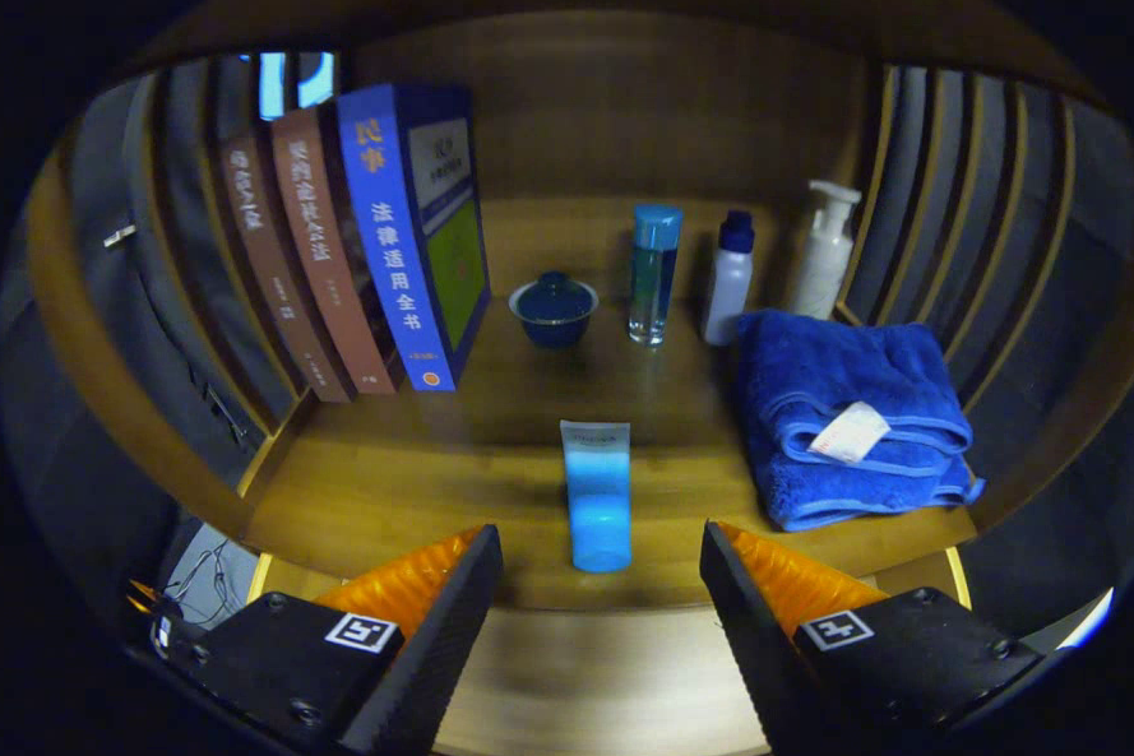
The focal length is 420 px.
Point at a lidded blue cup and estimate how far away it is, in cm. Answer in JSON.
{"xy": [554, 309], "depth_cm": 33.5}
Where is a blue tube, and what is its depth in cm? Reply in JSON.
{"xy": [597, 495], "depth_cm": 22.1}
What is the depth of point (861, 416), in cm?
20.7
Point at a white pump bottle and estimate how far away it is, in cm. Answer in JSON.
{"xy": [825, 247], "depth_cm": 31.2}
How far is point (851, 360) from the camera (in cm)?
25.3
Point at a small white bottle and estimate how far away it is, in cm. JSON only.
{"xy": [729, 279], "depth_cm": 33.1}
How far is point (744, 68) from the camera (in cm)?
26.8
